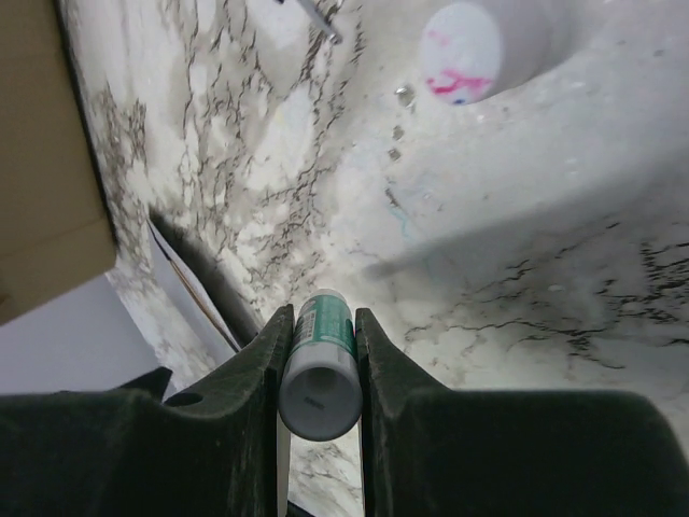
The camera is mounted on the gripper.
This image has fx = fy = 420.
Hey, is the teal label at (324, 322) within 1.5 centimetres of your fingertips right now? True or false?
False.

